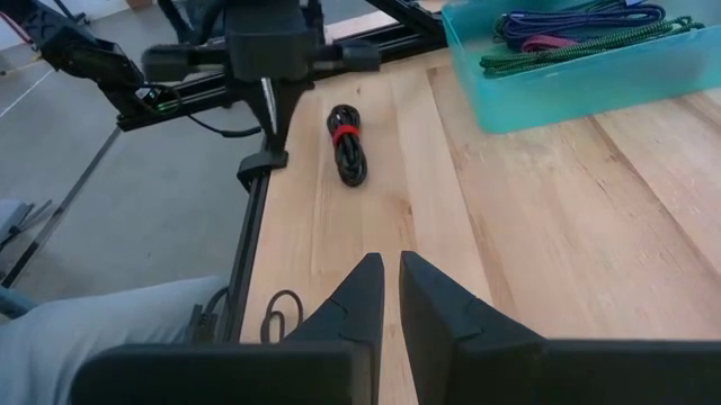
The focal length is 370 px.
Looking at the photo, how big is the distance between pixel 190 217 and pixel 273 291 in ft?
4.83

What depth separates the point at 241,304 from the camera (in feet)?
1.01

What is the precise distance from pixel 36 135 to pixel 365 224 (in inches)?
135.84

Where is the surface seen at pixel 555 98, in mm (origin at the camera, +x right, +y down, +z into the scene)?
(180, -98, 331)

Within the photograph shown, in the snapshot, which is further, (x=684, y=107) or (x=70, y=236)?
(x=70, y=236)

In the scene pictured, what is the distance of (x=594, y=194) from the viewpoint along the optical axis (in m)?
0.29

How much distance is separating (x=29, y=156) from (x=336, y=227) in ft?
10.28

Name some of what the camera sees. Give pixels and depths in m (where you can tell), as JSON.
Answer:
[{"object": "red tie", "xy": [346, 134]}, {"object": "dark frame rail", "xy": [254, 226], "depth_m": 0.368}]

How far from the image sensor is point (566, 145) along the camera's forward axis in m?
0.33

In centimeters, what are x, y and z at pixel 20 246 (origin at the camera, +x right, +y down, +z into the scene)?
(-168.9, 20.8, 182.2)

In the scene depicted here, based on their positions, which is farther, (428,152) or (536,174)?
(428,152)

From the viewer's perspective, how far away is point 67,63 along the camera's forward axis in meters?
0.47

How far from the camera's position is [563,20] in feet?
1.37

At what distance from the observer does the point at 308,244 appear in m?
0.34

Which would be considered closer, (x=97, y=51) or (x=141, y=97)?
(x=97, y=51)

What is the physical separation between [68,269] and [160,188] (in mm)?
524

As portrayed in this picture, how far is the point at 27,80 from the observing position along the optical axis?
3.72m

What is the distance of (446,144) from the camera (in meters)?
0.37
